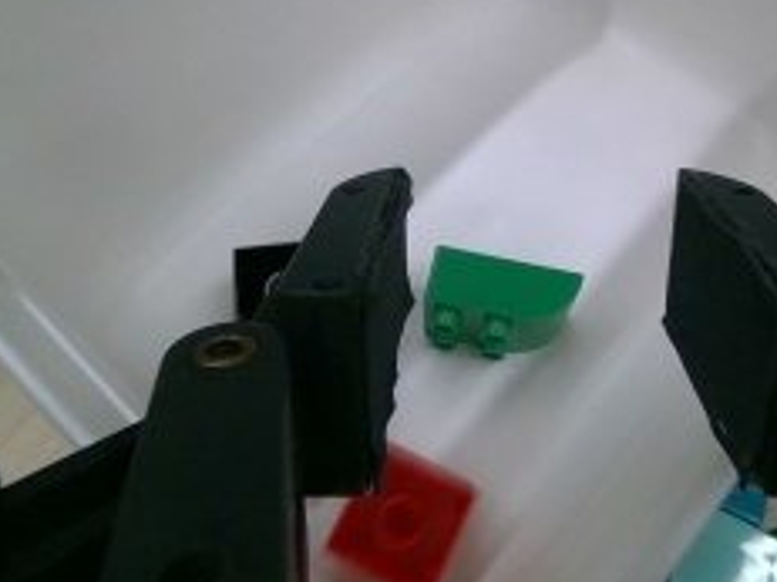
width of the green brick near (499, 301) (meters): 0.04
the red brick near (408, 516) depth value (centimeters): 20
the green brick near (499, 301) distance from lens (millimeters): 227
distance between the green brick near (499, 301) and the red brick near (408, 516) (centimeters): 7
